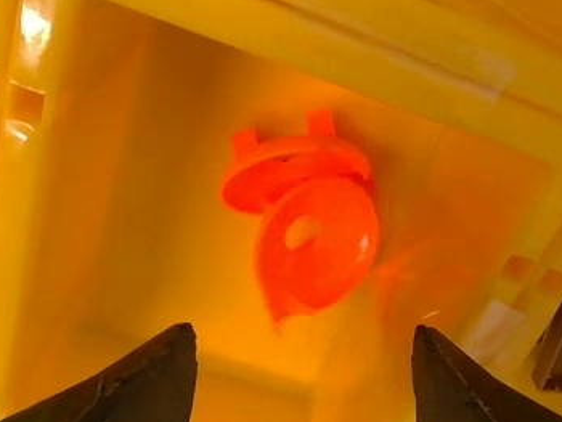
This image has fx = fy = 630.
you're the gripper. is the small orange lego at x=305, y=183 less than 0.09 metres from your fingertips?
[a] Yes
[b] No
a

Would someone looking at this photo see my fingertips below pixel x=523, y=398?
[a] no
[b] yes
a

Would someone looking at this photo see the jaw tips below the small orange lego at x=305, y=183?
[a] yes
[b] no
a

